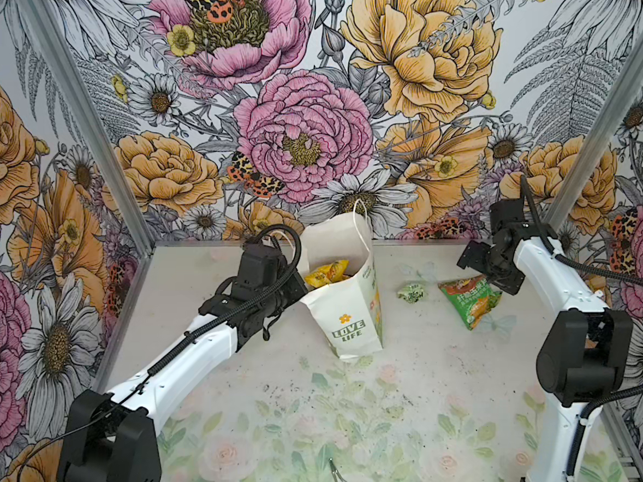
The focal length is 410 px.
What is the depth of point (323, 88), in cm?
92.5
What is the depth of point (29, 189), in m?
0.79
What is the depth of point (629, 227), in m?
0.93
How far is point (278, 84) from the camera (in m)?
0.92
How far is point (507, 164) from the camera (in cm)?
108.0
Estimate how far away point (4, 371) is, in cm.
72.5
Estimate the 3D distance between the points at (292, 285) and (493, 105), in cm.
63.7
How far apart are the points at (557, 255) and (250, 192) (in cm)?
78.2
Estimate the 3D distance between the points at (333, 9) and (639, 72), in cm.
64.9
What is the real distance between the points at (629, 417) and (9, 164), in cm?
136.0
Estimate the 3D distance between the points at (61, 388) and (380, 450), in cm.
68.5
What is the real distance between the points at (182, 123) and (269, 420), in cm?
71.8
